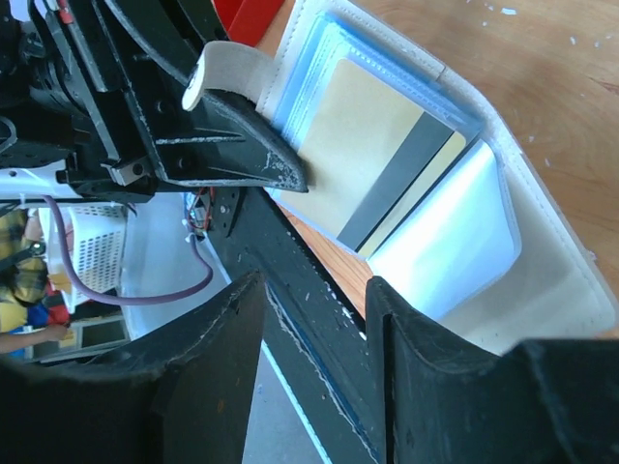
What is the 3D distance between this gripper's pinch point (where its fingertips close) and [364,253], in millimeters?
59

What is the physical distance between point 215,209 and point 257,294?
378 millimetres

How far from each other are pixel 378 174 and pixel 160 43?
0.108 metres

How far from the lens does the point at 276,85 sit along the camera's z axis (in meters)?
0.172

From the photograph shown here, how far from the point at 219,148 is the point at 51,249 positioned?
84.2 centimetres

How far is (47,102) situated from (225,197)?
229 mm

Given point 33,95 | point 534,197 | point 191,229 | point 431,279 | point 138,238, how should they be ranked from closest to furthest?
point 534,197
point 431,279
point 33,95
point 191,229
point 138,238

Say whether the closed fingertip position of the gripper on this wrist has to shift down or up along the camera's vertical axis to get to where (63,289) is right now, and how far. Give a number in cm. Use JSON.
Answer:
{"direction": "down", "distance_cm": 10.2}

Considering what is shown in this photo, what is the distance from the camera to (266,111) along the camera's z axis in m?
0.182

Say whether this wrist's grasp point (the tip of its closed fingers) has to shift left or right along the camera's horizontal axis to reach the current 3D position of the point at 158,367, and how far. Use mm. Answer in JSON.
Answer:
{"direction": "left", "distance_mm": 25}

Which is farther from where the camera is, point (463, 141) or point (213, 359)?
point (463, 141)

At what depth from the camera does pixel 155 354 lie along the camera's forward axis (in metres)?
0.076

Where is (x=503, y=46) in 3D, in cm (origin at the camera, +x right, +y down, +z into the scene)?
(9.9, -9.4, 20.4)

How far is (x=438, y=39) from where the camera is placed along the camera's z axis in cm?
23.6

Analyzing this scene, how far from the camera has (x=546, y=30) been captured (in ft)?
0.612

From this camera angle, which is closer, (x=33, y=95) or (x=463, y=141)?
(x=463, y=141)

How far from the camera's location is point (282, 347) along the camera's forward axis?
0.393 m

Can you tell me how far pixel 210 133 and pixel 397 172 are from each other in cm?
9.2

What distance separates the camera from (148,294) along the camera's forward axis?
77.4cm

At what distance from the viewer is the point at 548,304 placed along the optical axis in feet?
0.494

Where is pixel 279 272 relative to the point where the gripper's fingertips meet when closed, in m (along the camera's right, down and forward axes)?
(-0.030, 0.021, 0.248)

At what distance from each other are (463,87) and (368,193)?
0.058m

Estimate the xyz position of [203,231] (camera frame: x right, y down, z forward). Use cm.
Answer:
(-13.2, -0.1, 52.8)

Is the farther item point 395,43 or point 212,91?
point 212,91

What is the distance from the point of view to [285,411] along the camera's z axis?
399mm

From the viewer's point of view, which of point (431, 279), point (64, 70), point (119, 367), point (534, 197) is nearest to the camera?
point (119, 367)

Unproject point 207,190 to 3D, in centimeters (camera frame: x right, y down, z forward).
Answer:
(-12.3, -5.0, 50.9)
